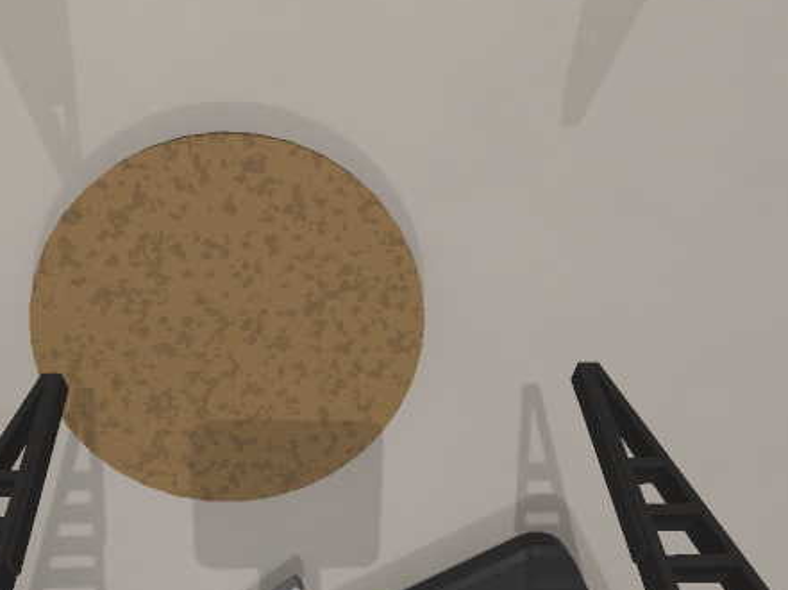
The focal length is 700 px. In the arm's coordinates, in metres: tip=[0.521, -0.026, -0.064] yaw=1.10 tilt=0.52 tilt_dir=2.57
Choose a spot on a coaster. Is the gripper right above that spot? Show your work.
Coaster: at (227, 317)
Going straight down, the gripper lands at: (310, 330)
Offset right in the picture ≈ -0.019 m
Offset up in the picture ≈ 0.005 m
Picture right, in the arm's axes = (cos(yaw), sin(yaw)) = (cos(1.10), sin(1.10)) = (0.454, 0.891)
Picture up, in the arm's axes = (-sin(yaw), cos(yaw)) = (-0.891, 0.454)
Move = offset right · picture right + offset up · picture up = -0.019 · (0.454, 0.891) + 0.005 · (-0.891, 0.454) = (-0.013, -0.015) m
Goal = tip + move = (0.521, -0.026) + (-0.013, -0.015) = (0.508, -0.041) m
Distance to move = √((-0.013)² + (-0.015)²) = 0.01985 m
Lined up (within 0.02 m)? 0.01985 < 0.02, so yes
